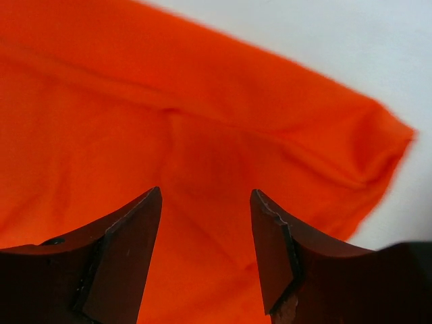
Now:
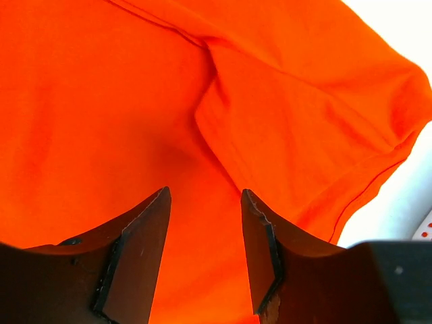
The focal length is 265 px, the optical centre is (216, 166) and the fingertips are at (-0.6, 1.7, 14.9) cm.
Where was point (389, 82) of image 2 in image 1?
[346, 119]
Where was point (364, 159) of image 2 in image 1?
[335, 197]
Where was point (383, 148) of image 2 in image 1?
[353, 185]
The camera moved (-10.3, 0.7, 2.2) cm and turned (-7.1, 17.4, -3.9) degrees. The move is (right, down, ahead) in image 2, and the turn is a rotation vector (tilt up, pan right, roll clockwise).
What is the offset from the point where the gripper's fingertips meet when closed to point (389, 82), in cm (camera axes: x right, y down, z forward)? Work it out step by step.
Same point in image 1: (346, 119)
Lens distortion: small
Corrected for the turn = (346, 119) rotated by (7.1, -17.4, 3.9) degrees = (262, 96)
Parallax in x = 262 - 389 = -127 px
Pixels from centre = 262 - 216 = 46 px
Depth = (focal length * move right - pixels from centre * move ahead) / parallax = (265 * (-10.3) - 46 * 2.2) / (-127) = (-2729.5 - 101.2) / (-127) = -2830.7 / (-127) = 22.3 cm
Right of the camera: about 14.8 cm
Down from the camera: about -7.2 cm
Offset = (right, down, depth) - fingertips = (14.8, -7.2, 22.3) - (-0.6, 1.7, 14.9) = (15.4, -8.9, 7.4) cm
Between the fingers? no
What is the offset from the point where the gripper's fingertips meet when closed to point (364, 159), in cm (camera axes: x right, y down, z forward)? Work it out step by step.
Same point in image 1: (335, 197)
Lens distortion: small
Corrected for the turn = (335, 197) rotated by (7.1, -17.4, 3.9) degrees = (246, 167)
Parallax in x = 246 - 364 = -118 px
Pixels from centre = 246 - 216 = 30 px
Depth = (focal length * move right - pixels from centre * move ahead) / parallax = (265 * (-10.3) - 30 * 2.2) / (-118) = (-2729.5 - 66) / (-118) = -2795.5 / (-118) = 23.7 cm
Right of the camera: about 13.4 cm
Down from the camera: about -0.6 cm
Offset = (right, down, depth) - fingertips = (13.4, -0.6, 23.7) - (-0.6, 1.7, 14.9) = (14.0, -2.3, 8.8) cm
Between the fingers? no
